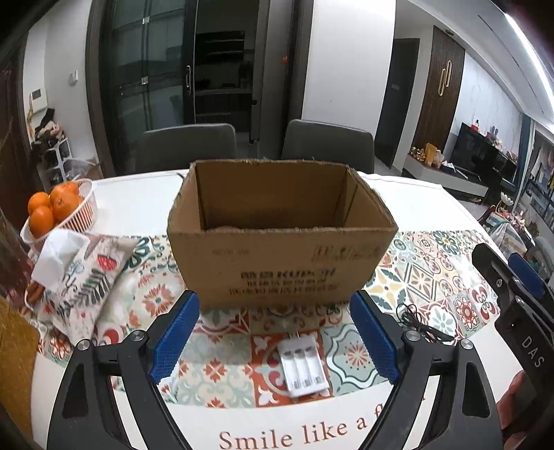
From the camera, how far is the white battery charger @ column 303, row 365? In centimetres, please.
Answer:
21.7 cm
From this vantage point, how far off is point column 334, row 62? In centimetres, please.
Answer:
97.1 cm
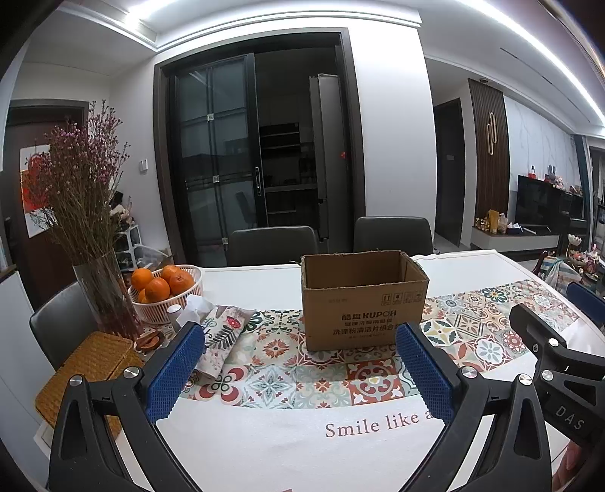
From the camera, how far is the floral tissue pouch @ column 223, row 333? In centimetres, please.
Answer:
43.3 cm
From this vantage point, how far off is point column 261, row 175? In centimetres, please.
Answer:
160.5 cm
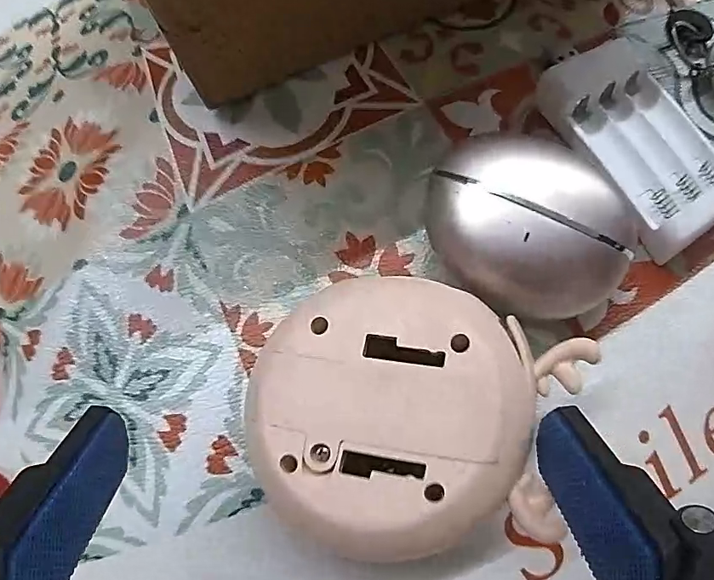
From the camera, how far is the pink round toy @ column 390, row 420? In centimetres, please.
Answer:
11.0 cm
From this vantage point, how far off is point column 26, row 369? In centimetres, please.
Answer:
16.2 cm
